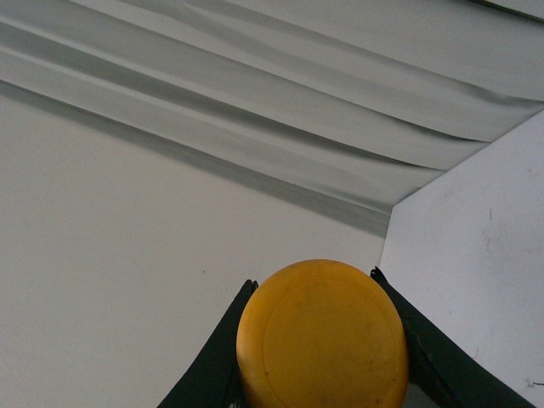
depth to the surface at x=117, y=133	91.3 cm
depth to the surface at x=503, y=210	49.0 cm
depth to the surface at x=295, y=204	91.4 cm
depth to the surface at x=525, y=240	43.3 cm
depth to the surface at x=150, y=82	64.0 cm
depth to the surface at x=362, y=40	41.0 cm
